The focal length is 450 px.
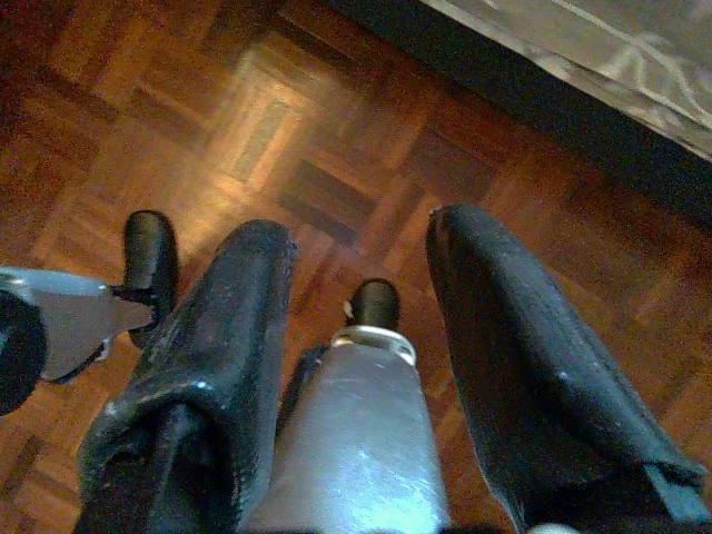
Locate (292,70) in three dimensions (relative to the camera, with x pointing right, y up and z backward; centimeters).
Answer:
(-8.4, 27.4, -62.8)

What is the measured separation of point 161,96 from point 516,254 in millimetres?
684

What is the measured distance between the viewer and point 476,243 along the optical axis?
7.6 centimetres

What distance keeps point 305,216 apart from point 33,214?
1.331ft

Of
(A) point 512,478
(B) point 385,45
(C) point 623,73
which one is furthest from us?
(B) point 385,45

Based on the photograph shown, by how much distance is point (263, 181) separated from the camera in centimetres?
65.0

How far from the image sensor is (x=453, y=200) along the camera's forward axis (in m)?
0.647

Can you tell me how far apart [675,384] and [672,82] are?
496mm

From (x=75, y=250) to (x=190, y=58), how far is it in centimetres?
33.3

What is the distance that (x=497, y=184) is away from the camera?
2.106 feet

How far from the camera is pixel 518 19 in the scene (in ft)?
1.279

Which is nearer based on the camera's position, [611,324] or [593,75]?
[593,75]

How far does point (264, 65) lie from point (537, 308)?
0.654m

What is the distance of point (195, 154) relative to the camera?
64.7 centimetres

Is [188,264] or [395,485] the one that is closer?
[395,485]

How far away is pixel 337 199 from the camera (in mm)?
652

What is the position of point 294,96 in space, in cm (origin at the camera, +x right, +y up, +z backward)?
(-8.1, 23.9, -63.3)

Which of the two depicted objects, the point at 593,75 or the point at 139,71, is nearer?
the point at 593,75

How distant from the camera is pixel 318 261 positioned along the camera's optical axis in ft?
2.181

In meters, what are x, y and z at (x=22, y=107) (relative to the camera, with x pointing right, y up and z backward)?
(-0.475, 0.228, -0.647)

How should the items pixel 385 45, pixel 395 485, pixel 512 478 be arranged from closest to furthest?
pixel 512 478
pixel 395 485
pixel 385 45

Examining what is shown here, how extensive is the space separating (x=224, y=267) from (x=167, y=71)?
0.671 m

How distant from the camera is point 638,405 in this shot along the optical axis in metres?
0.057
